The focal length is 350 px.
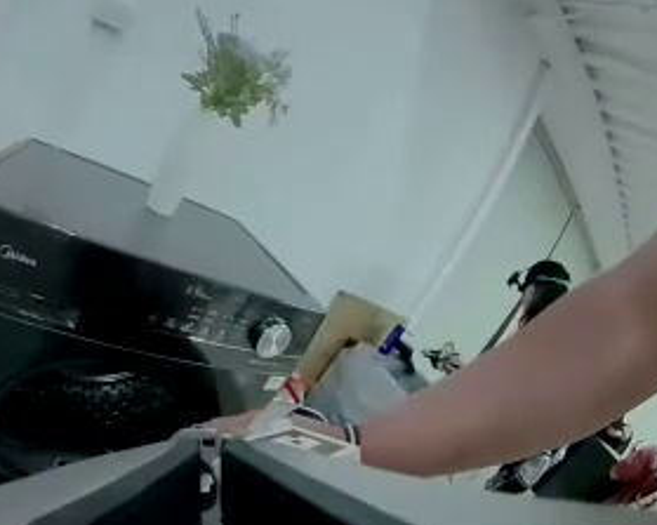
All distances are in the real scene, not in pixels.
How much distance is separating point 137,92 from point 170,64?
13.2 cm

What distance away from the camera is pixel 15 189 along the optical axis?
0.326 m

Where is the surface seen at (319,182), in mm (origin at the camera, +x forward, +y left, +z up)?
(1381, 30, 310)

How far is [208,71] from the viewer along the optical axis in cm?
54.3

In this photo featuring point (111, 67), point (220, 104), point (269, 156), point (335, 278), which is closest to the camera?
point (220, 104)

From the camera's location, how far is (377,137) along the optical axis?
4.758ft

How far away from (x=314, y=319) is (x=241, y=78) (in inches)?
16.42

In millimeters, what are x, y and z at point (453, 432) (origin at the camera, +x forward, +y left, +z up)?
(252, -96, -121)

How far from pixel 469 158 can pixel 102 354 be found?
189.0 centimetres

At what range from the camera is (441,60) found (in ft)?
4.832

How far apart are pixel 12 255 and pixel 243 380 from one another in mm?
398

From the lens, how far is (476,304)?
266.6 cm

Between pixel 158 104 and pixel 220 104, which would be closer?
pixel 220 104

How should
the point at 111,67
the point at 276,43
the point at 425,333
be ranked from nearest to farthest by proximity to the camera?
the point at 111,67 → the point at 276,43 → the point at 425,333

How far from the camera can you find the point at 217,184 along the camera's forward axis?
3.771 feet

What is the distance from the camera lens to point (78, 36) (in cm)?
72.2

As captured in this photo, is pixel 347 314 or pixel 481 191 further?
pixel 481 191

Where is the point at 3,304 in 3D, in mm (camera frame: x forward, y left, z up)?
(305, 382, -50)

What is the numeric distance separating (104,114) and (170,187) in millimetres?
544

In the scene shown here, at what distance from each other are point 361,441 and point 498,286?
2788 millimetres

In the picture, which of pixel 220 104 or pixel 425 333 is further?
pixel 425 333

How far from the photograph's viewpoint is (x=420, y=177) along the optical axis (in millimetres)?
1688

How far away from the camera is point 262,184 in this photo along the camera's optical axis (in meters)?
1.246
